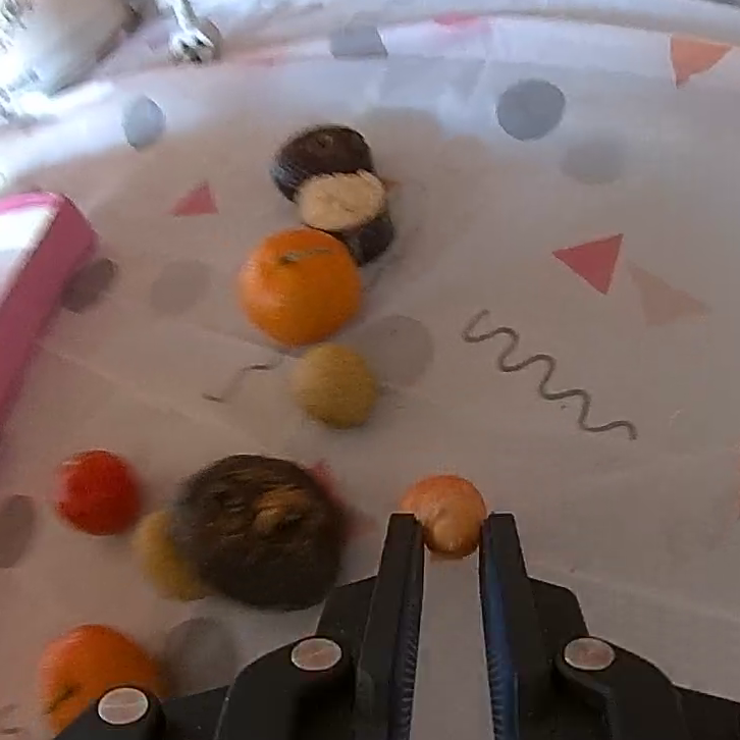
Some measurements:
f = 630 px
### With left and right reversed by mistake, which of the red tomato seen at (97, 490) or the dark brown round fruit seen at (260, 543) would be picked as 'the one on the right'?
The red tomato

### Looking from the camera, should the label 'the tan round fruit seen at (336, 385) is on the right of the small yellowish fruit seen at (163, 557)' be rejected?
No

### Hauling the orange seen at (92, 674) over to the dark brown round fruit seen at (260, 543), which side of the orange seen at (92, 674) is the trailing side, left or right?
Left

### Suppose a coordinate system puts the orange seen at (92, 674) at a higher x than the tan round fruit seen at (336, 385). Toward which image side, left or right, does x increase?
Left

